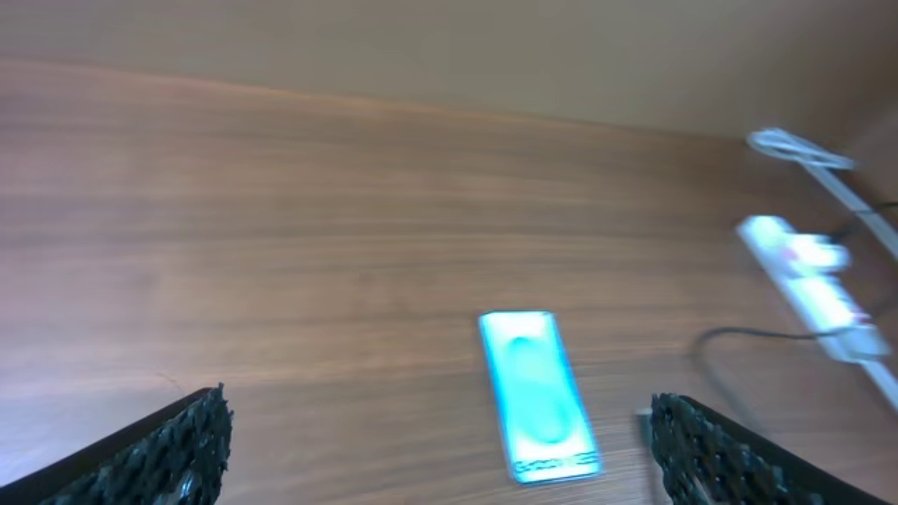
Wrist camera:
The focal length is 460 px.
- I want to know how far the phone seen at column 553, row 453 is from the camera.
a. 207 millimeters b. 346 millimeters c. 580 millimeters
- b
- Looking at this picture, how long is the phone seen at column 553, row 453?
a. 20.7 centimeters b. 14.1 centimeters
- b
